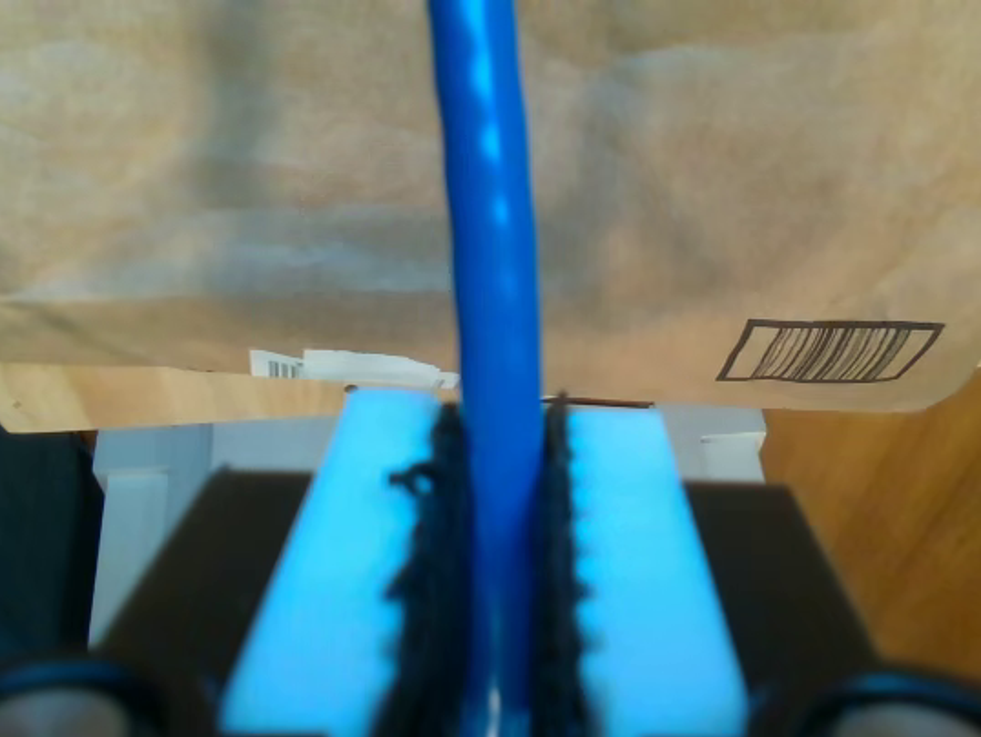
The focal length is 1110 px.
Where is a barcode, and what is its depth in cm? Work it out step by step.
Position in the image: (828, 349)
Endpoints: (732, 351), (925, 353)
Apparent size = √((925 - 732)² + (353 - 351)²) = 193 px
True size ≈ 7.1 cm
Distance from the camera = focal length · true size / apparent size = 1110 · 7.1 / 193 = 40.8 cm
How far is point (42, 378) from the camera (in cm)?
51.4
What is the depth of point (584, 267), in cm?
36.2
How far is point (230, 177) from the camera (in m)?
0.333
